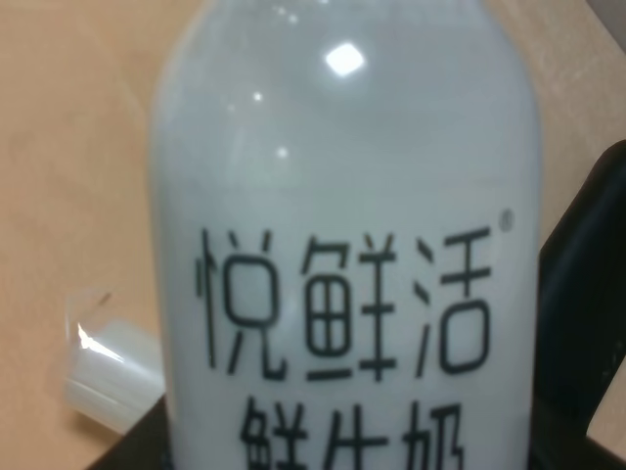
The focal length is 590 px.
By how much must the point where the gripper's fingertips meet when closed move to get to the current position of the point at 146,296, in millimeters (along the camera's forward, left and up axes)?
(213, 97, -2)

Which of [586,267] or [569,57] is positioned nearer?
[586,267]

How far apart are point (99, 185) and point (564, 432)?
0.970 ft

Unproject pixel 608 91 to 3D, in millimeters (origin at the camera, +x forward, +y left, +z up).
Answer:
(412, -207, 102)

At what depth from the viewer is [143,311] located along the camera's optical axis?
330 mm

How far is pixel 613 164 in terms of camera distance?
359 mm

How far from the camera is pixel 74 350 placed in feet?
1.021

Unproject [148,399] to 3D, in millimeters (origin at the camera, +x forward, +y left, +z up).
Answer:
(289, 79, -78)

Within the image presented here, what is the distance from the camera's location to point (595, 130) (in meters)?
0.401

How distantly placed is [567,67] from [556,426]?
358 mm

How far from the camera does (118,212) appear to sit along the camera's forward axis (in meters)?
0.342

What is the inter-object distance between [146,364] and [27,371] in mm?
67

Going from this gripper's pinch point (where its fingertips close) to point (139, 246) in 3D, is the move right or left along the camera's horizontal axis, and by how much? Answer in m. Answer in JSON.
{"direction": "left", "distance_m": 0.103}

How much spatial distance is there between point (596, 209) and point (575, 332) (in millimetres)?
73

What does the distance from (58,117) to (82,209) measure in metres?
0.058

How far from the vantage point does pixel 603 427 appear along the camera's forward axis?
9.9cm

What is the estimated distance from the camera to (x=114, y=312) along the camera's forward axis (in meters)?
0.326

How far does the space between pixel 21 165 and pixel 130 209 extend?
6.5 centimetres

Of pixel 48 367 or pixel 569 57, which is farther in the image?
pixel 569 57

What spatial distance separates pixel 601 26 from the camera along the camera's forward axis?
42.4cm

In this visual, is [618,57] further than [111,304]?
Yes

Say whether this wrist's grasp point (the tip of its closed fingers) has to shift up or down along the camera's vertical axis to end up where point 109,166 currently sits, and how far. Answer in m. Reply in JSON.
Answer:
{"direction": "up", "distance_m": 0.073}

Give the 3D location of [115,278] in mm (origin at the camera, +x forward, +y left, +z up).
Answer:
(332, 109, -22)

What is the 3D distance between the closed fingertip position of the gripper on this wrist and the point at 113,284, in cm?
24.0

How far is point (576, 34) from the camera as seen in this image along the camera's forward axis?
16.43 inches
